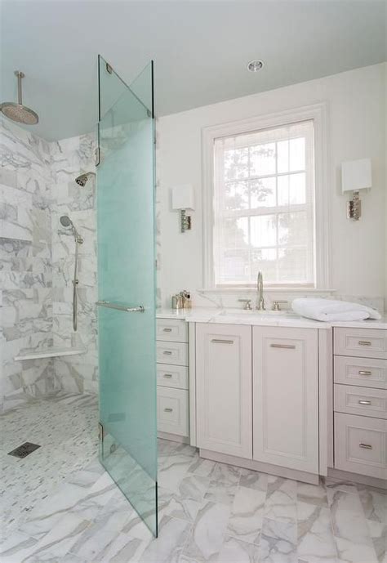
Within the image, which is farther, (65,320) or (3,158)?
(65,320)

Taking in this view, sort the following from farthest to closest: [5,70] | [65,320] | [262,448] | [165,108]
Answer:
1. [65,320]
2. [165,108]
3. [5,70]
4. [262,448]

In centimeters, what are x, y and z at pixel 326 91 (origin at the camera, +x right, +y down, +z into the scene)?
(99, -141, 215)

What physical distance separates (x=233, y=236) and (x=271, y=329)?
102 centimetres

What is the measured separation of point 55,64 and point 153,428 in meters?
2.45

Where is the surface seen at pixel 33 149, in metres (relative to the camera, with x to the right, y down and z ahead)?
(-1.67, -1.36, 3.01)

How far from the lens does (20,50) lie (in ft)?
6.29

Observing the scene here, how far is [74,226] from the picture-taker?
3121 mm

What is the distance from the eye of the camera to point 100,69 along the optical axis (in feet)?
5.79

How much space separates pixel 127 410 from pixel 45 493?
64 centimetres

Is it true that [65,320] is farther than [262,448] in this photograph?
Yes

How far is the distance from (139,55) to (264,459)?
271 centimetres

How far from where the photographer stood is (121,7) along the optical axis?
1599 mm

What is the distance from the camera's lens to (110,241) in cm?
175

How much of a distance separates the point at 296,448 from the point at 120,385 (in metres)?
1.08

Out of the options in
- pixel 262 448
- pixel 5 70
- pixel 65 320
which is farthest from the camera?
pixel 65 320

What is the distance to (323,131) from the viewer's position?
2.15m

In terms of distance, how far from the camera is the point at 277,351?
5.65 ft

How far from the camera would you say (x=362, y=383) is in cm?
163

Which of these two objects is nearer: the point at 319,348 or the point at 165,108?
the point at 319,348

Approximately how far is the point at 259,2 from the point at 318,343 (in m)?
1.90

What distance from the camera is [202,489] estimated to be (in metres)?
1.63

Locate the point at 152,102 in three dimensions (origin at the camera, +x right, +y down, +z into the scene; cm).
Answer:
(-18, -78, 127)
